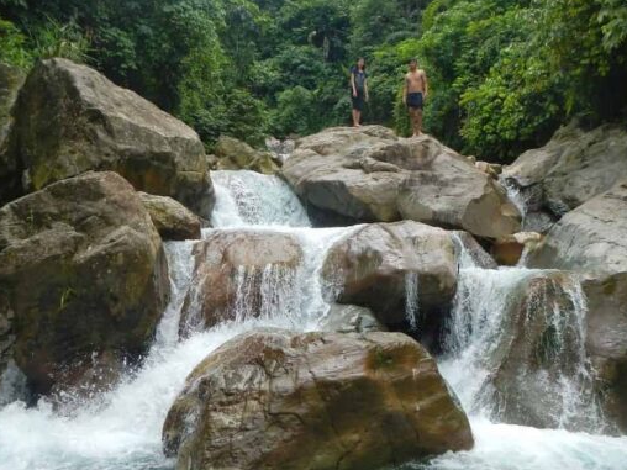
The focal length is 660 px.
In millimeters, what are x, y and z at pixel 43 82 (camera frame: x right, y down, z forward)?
(-4252, -2415, 10326)

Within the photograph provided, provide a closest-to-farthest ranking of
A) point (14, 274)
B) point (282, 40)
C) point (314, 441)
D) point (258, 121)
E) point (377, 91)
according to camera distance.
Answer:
point (314, 441) → point (14, 274) → point (258, 121) → point (377, 91) → point (282, 40)

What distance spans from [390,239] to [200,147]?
15.0ft

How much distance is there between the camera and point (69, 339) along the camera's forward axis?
8033 millimetres

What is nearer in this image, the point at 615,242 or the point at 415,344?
the point at 415,344

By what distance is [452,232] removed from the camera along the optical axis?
421 inches

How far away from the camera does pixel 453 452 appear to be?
6.45 meters

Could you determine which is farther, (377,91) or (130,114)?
(377,91)

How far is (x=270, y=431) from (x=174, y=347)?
3.07m

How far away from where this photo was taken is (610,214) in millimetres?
9090

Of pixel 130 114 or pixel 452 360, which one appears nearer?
pixel 452 360

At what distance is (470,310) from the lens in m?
8.71

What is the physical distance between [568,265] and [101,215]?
6.15m

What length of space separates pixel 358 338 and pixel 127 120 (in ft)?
19.8

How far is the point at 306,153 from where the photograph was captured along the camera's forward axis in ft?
47.1

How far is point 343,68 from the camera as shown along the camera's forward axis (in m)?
33.3

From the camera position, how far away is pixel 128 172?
10488 mm

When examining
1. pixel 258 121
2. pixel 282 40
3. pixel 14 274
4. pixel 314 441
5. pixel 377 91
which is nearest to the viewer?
pixel 314 441

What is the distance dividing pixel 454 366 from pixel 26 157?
7.30 metres

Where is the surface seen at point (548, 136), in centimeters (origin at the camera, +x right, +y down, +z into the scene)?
(556, -234, 1543)

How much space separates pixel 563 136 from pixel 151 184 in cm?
846

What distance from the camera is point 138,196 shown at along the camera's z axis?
30.1 feet

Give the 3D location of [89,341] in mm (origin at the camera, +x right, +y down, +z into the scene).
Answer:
(-2750, 1302, 8106)
